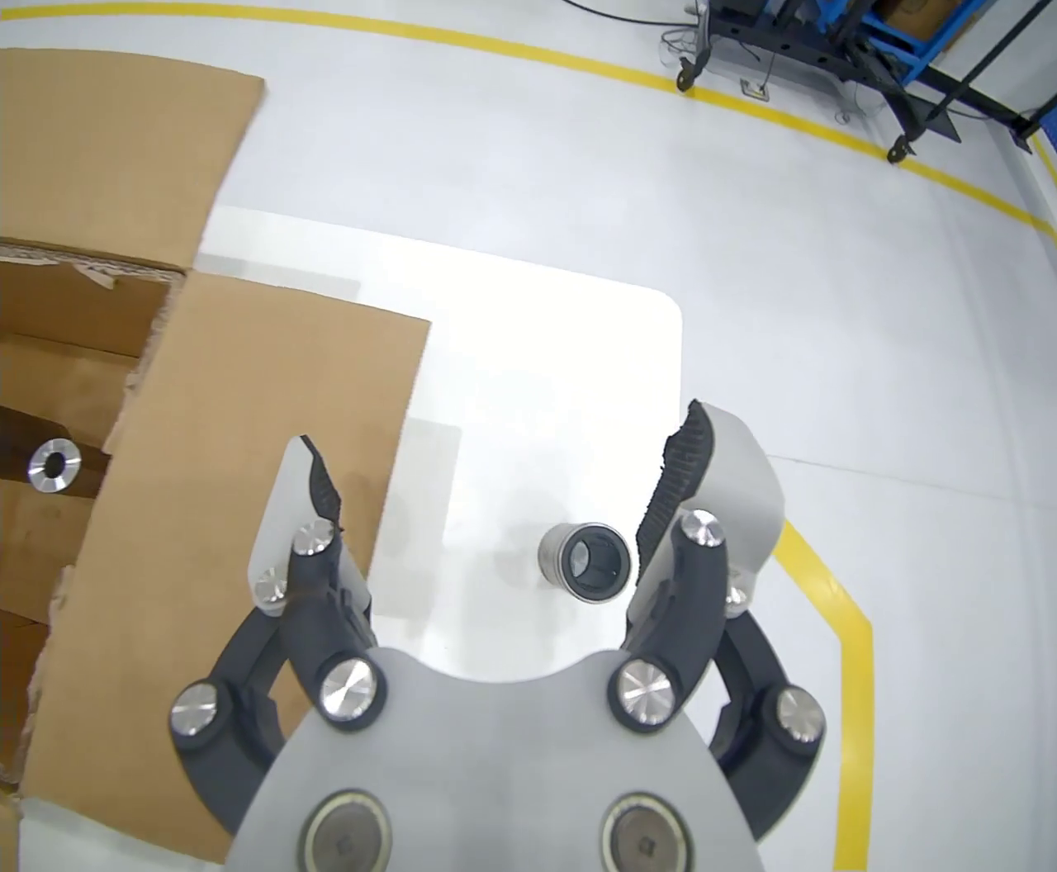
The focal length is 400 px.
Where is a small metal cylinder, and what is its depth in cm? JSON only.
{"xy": [571, 555], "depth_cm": 25.9}
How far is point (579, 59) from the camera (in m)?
1.390
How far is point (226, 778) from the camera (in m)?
0.056
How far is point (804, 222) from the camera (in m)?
1.315
